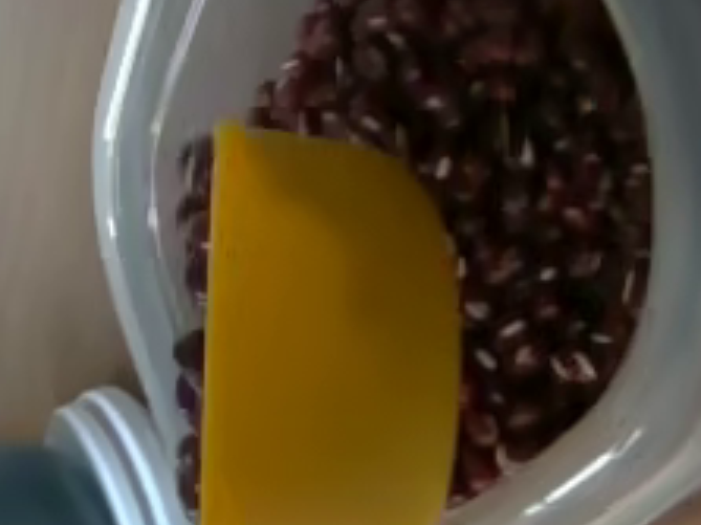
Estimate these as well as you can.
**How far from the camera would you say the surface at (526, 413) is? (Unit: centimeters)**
16.5 cm or so.

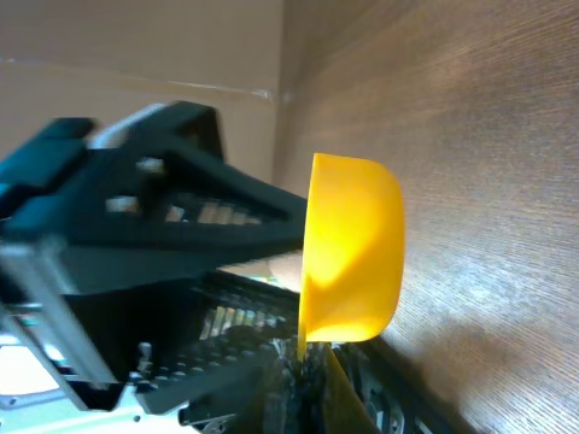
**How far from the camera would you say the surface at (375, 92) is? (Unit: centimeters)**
40.4 cm or so.

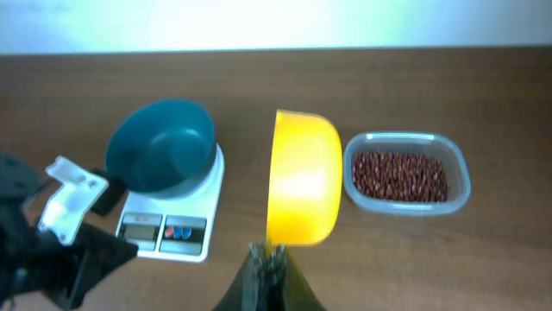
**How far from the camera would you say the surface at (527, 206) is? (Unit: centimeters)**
40.7 cm or so.

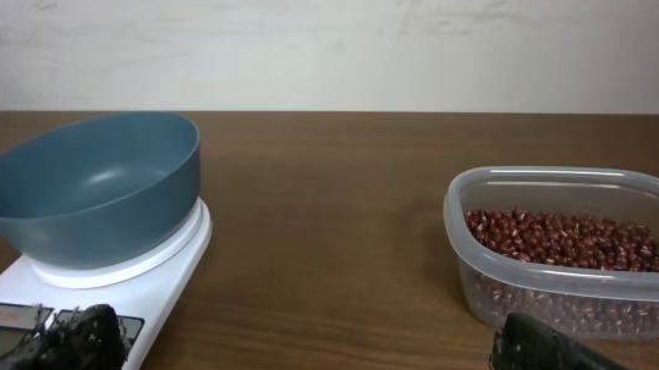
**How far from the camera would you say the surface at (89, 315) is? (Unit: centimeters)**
8.2 cm or so.

